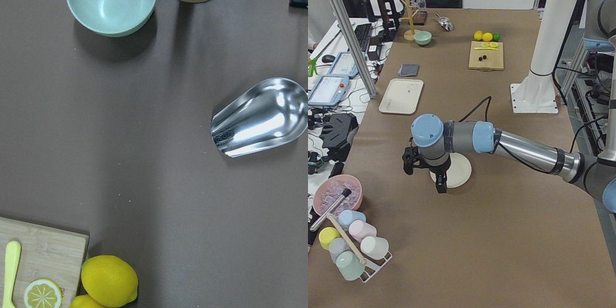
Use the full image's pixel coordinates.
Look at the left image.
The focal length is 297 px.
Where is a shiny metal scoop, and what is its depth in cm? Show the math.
Position in the image: (260, 117)
Opposite edges: (283, 78), (301, 133)
Size in the image = √((301 − 283)² + (133 − 78)²) = 58 px
Actual size ≈ 8.6 cm
Depth = focal length × actual size ÷ size in the image = 297 × 8.6 ÷ 58 = 44.0 cm
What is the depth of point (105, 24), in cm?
47.3
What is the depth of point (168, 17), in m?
0.481
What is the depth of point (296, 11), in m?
0.475
